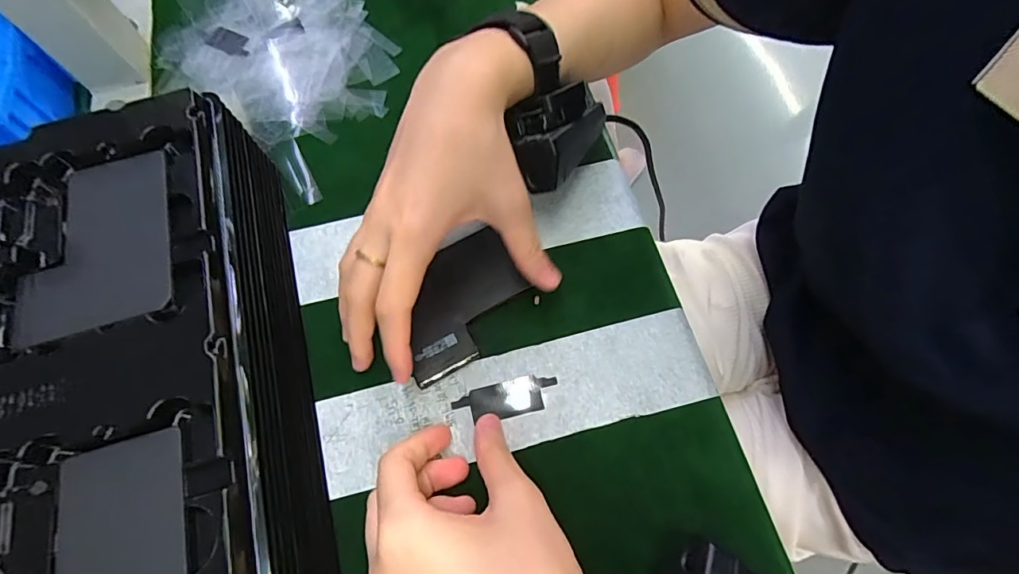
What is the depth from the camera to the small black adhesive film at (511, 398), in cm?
26.7
